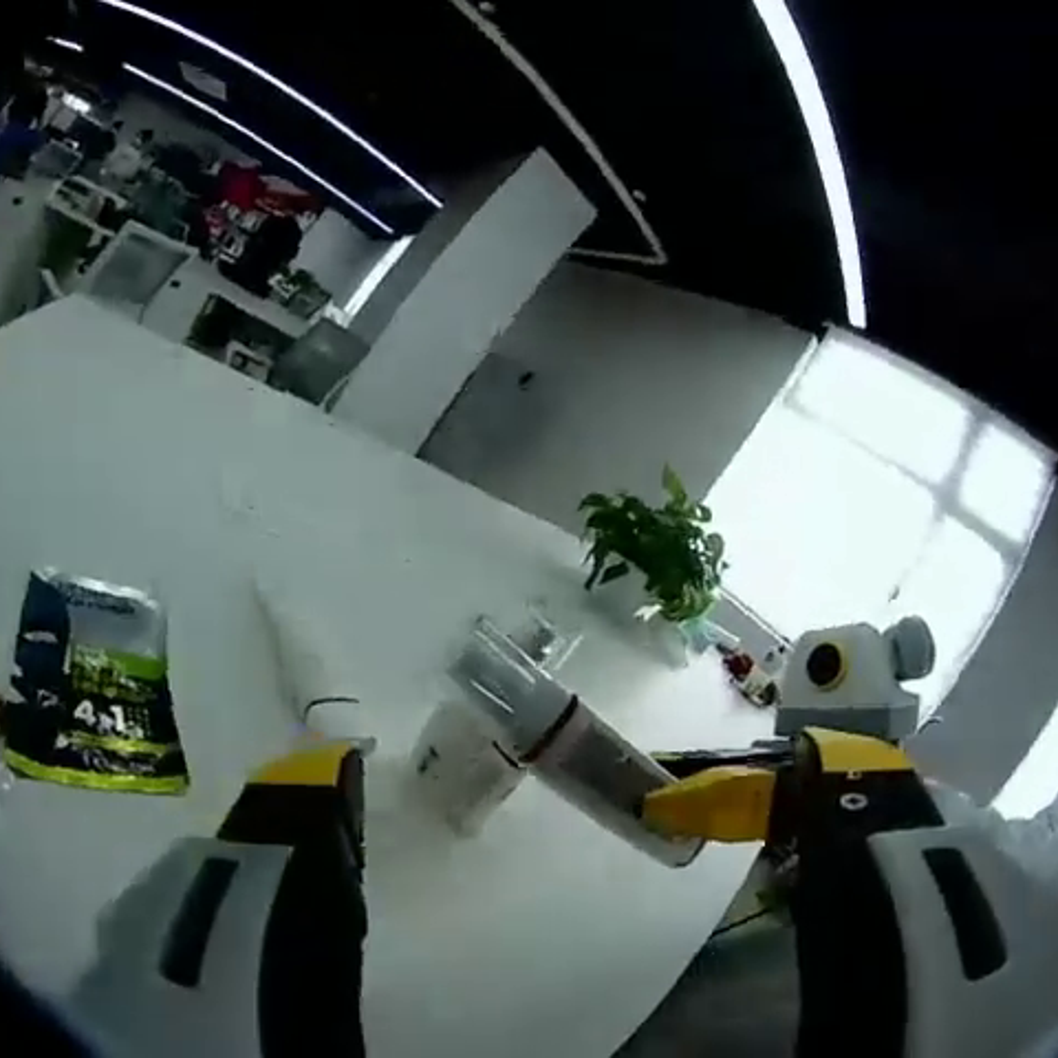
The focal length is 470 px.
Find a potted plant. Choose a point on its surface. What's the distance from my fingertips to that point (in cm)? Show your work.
Where the fingertips would meet: pixel (571, 708), depth ≈ 12.4 cm
Potted plant: pixel (662, 541), depth ≈ 102.8 cm
Forward = object depth - fingertip depth = 102.8 - 12.4 = 90.4 cm
Right of the fingertips ≈ 18.5 cm
Down from the fingertips ≈ -2.4 cm
Total distance = sqrt(forward^2 + right^2 + down^2) = sqrt(90.4^2 + 18.5^2 + (-2.4)^2) = 92.3 cm
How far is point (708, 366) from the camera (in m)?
2.80
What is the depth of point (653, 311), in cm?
313.9
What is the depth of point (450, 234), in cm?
241.1
